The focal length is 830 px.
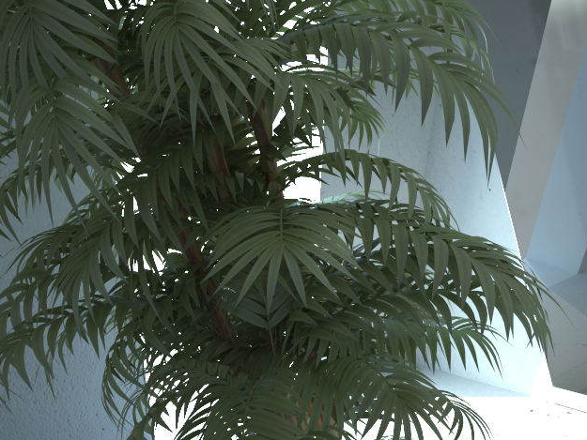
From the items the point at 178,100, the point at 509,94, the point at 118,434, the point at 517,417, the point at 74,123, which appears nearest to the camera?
the point at 74,123

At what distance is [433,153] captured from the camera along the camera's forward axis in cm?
287

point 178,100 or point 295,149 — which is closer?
point 178,100

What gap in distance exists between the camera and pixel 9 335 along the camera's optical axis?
115 cm

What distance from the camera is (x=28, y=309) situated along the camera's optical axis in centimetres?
116

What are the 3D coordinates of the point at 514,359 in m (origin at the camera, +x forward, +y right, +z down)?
(2.82, 0.76, 0.48)

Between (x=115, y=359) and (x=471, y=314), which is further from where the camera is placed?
(x=115, y=359)

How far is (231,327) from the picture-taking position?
1329mm

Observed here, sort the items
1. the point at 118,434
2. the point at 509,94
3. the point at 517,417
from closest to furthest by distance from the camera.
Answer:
the point at 509,94 → the point at 517,417 → the point at 118,434

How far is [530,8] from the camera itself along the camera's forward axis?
2251mm

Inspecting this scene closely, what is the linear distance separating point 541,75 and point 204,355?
1441 mm

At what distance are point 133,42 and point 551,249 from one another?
5.11 feet

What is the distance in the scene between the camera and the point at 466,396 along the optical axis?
296 cm

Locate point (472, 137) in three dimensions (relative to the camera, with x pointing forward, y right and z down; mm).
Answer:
(2647, 574, -264)

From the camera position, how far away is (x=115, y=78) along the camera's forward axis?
127 cm

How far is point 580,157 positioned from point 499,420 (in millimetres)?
947

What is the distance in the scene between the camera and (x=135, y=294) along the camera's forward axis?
1.31 meters

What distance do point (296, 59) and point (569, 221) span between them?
5.14 ft

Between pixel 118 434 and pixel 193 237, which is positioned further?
pixel 118 434

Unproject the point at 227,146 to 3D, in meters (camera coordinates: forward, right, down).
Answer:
(1.27, -0.10, -0.11)

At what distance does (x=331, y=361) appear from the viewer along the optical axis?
1.16 m

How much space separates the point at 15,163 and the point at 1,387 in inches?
31.1

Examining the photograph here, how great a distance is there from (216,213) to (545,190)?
1.43m
